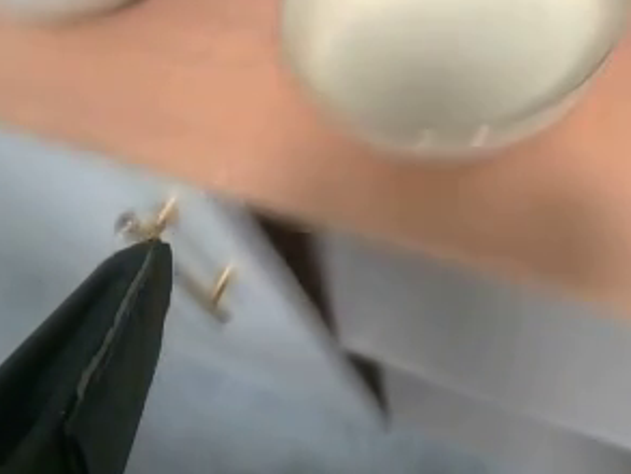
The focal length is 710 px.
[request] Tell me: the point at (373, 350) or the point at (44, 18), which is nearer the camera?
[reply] The point at (44, 18)
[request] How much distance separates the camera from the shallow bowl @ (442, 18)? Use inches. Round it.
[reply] 12 in
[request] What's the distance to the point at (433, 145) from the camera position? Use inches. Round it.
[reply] 10 in
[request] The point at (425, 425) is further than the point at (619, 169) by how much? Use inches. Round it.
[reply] 25 in
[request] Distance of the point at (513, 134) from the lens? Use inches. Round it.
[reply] 10 in
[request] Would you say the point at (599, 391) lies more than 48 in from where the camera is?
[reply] No
